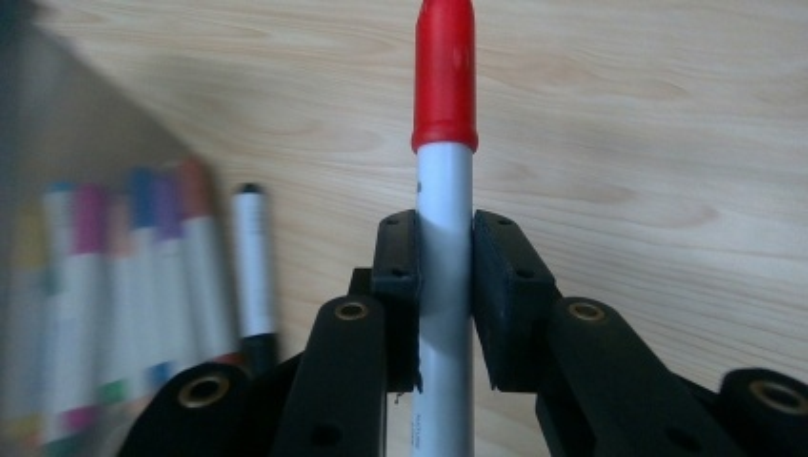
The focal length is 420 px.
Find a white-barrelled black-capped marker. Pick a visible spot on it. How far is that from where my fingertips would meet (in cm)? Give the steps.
Where the fingertips would meet: pixel (436, 252), depth: about 11.2 cm
White-barrelled black-capped marker: pixel (254, 254), depth: about 22.2 cm
Ahead = object depth - fingertip depth = 22.2 - 11.2 = 11.0 cm
Right of the fingertips: about -8.9 cm
Down from the fingertips: about 0.7 cm
Total distance = sqrt(ahead^2 + right^2 + down^2) = sqrt(11.0^2 + (-8.9)^2 + 0.7^2) = 14.2 cm
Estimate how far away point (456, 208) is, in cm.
9.8
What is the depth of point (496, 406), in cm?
18.0
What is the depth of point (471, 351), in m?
0.095
